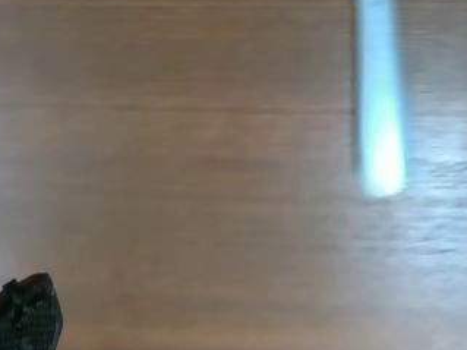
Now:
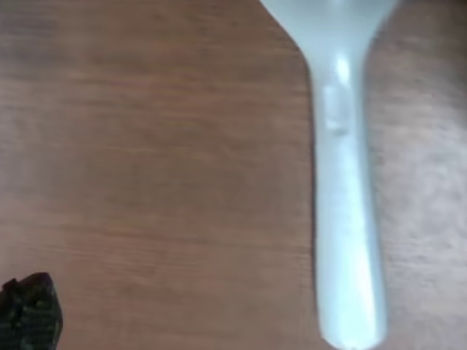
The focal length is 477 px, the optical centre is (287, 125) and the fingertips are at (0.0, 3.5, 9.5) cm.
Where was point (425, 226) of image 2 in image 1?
[434, 84]
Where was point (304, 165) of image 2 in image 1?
[346, 37]
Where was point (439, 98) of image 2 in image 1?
out of view
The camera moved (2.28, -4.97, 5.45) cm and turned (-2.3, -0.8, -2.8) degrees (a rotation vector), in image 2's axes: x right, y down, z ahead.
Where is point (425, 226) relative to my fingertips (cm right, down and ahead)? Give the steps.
Match in image 1: (434, 84)
Lens distortion: small
With the camera's turn undone = (434, 84) rotated by (2.3, 0.8, 2.8) degrees = (444, 72)
Shift in y = 72 - 226 = -154 px
Pixels from centre = 72 - 125 = -53 px
Depth = (focal length × move down - pixels from centre × move ahead) / shift = (477 × (-4.97) - (-53) × 5.45) / (-154) = (-2370.69 - (-288.85)) / (-154) = -2081.84 / (-154) = 13.5 cm
Right of the camera = (x - centre x) × depth / focal length = (425 - 287) × 13.5 / 477 = 3.9 cm
Down from the camera = (y - centre y) × depth / focal length = (226 - 125) × 13.5 / 477 = 2.9 cm
Offset = (right, down, depth) - fingertips = (3.9, 2.9, 13.5) - (0.0, 3.5, 9.5) = (3.9, -0.6, 4.0) cm
Would closing now pinch that exact spot? no
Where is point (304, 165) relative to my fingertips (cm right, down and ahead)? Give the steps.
Match in image 1: (346, 37)
Lens distortion: small
With the camera's turn undone = (346, 37) rotated by (2.3, 0.8, 2.8) degrees = (358, 20)
Shift in y = 20 - 165 = -145 px
Pixels from centre = 20 - 125 = -105 px
Depth = (focal length × move down - pixels from centre × move ahead) / shift = (477 × (-4.97) - (-105) × 5.45) / (-145) = (-2370.69 - (-572.25)) / (-145) = -1798.44 / (-145) = 12.4 cm
Right of the camera = (x - centre x) × depth / focal length = (304 - 287) × 12.4 / 477 = 0.4 cm
Down from the camera = (y - centre y) × depth / focal length = (165 - 125) × 12.4 / 477 = 1.0 cm
Offset = (right, down, depth) - fingertips = (0.4, 1.0, 12.4) - (0.0, 3.5, 9.5) = (0.4, -2.5, 2.9) cm
Would closing now pinch that exact spot? no
